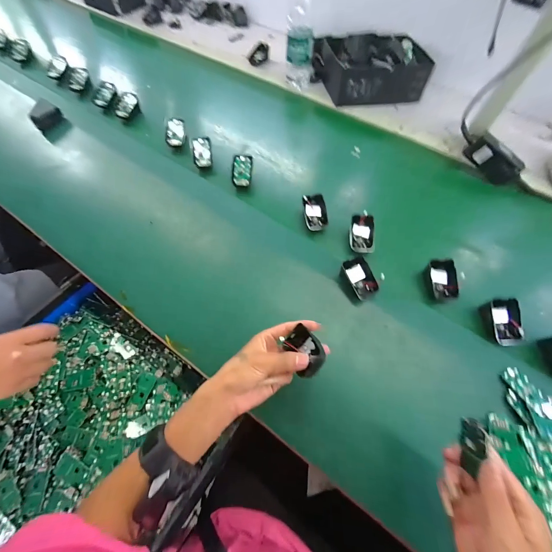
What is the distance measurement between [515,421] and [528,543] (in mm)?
180

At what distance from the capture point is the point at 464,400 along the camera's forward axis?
382 millimetres

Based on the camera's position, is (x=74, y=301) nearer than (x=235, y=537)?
No

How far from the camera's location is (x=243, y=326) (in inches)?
21.35

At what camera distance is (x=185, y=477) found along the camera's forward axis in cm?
26.2

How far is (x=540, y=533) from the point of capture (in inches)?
8.92

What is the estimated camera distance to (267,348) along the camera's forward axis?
1.153 feet

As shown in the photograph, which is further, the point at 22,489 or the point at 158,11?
the point at 158,11

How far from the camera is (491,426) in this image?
0.362 meters

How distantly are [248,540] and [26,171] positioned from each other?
0.847 m

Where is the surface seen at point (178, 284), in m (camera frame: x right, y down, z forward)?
(-0.181, 0.016, 0.493)

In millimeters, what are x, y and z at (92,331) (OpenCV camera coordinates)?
(-371, 112, 537)

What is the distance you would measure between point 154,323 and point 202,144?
40.2 centimetres

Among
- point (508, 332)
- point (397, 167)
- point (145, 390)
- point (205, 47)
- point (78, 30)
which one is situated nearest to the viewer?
point (508, 332)

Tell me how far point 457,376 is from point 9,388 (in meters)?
0.634

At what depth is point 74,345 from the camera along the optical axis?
20.50 inches

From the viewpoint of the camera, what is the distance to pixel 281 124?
0.871 m

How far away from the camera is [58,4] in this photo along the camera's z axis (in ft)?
4.211

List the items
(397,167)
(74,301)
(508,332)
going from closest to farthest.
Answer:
(508,332), (74,301), (397,167)

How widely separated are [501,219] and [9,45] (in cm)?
151.4

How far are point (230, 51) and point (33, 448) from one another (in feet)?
3.723

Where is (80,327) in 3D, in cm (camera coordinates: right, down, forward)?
(-39.8, 10.6, 54.2)
